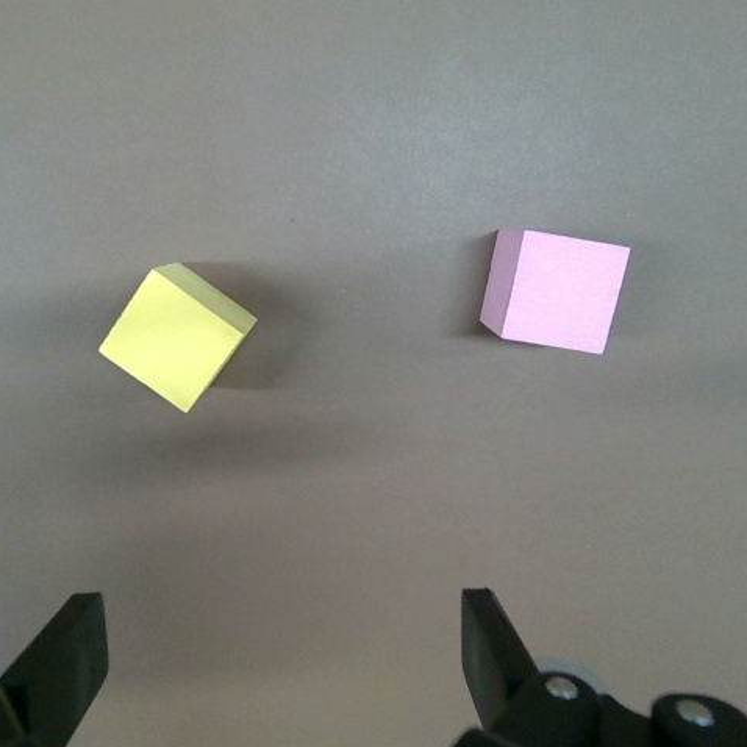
From the end effector fingertips to the yellow block at (177, 338) it is 21.3 centimetres.
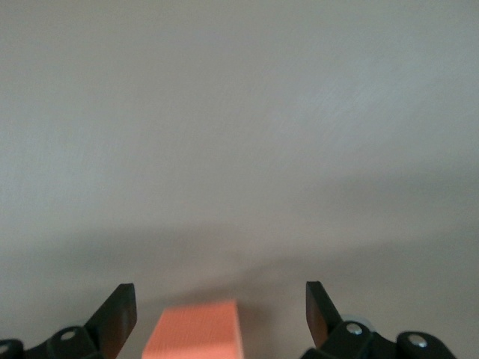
From the end effector fingertips to the orange block at (192, 329) it is 6.0 centimetres.
